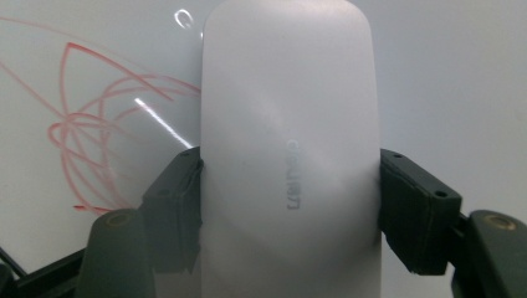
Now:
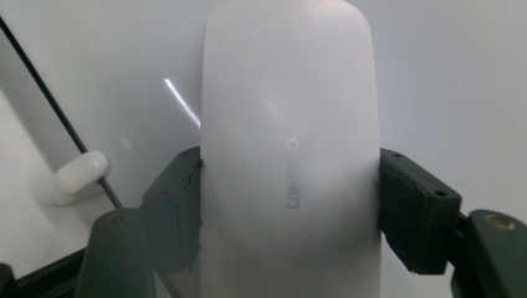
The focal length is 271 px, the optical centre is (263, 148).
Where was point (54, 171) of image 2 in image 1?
out of view
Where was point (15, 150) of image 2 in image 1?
out of view
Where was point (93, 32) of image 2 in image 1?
out of view
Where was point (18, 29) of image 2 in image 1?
out of view
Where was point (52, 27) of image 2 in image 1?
out of view
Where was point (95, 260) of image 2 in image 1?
on the gripper
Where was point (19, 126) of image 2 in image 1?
out of view
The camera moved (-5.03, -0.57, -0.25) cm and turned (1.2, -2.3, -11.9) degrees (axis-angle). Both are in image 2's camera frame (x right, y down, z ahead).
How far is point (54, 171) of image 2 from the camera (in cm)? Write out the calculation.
Same point in image 1: out of view, so can't triangulate
Depth by eye ≈ 13.4 cm
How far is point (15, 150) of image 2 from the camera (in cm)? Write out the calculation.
Same point in image 1: out of view, so can't triangulate
Depth by eye ≈ 12.9 cm
